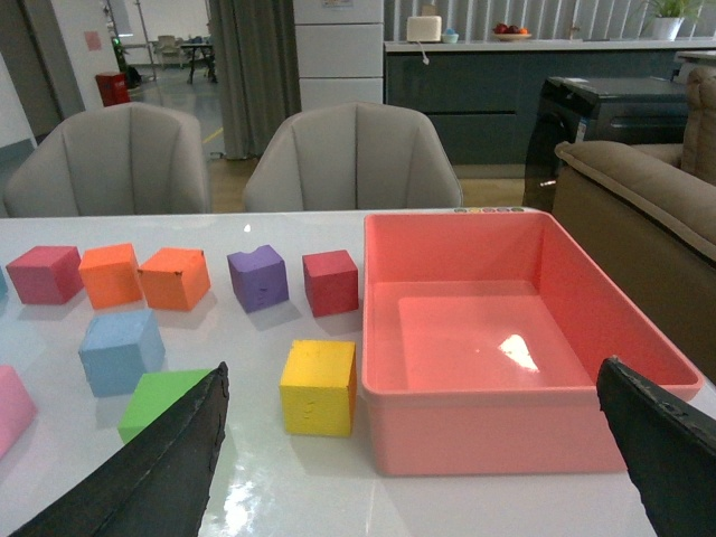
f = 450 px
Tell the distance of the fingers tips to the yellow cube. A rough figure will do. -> Approximately 287 mm
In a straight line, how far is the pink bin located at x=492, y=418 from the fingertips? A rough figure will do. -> Approximately 258 mm
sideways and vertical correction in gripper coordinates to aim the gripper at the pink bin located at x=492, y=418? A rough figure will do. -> Right 90 mm, then down 186 mm
